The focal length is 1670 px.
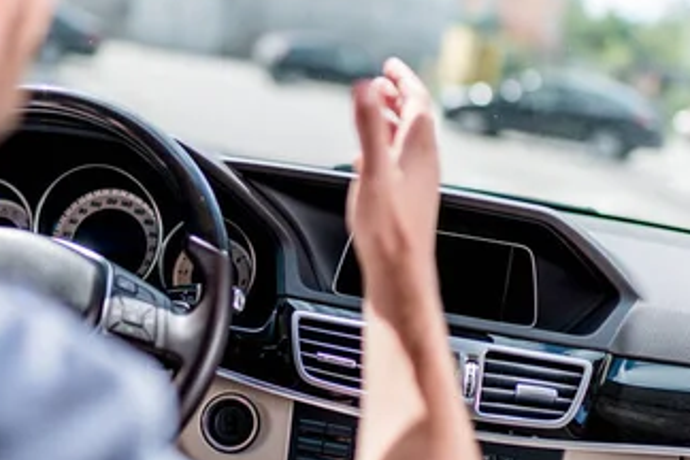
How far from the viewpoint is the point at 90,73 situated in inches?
658

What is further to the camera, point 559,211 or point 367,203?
point 559,211

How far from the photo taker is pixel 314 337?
401cm

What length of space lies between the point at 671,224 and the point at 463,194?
2.51ft

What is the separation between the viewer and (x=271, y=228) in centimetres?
409

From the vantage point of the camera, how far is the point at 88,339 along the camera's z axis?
1.24 metres

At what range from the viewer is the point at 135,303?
308 centimetres

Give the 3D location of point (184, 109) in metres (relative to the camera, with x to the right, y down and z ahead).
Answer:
(-1.85, -1.39, 19.11)

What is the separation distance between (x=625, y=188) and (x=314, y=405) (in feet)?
44.9

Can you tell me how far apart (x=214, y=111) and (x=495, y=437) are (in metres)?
15.3

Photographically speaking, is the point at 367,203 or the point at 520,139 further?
the point at 520,139

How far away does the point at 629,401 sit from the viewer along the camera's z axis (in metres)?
4.04

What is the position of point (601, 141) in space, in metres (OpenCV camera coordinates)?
(2.97, -1.03, 19.43)

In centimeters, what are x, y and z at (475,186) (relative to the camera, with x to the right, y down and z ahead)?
(35, -12, 446)

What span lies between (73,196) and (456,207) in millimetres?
1002

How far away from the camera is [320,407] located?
4008 mm

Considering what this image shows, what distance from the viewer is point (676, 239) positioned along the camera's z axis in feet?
15.0

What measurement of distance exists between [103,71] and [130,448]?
18.1m

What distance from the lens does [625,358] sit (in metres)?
4.07

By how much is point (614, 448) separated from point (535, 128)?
48.3 ft

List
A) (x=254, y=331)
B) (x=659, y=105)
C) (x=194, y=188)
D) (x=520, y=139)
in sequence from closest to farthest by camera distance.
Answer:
(x=194, y=188) → (x=254, y=331) → (x=520, y=139) → (x=659, y=105)

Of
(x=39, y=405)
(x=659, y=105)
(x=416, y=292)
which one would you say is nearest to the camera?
(x=39, y=405)
